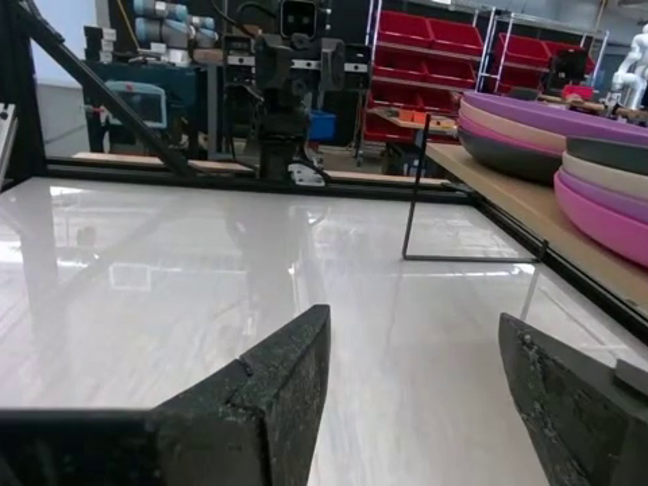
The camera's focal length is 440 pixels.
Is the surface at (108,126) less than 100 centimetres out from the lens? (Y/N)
N

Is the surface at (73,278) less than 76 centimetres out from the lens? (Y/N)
Y

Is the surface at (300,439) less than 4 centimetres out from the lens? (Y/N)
N

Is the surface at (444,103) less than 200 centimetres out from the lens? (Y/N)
N

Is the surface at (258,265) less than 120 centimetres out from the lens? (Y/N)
Y

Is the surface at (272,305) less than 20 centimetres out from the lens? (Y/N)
N

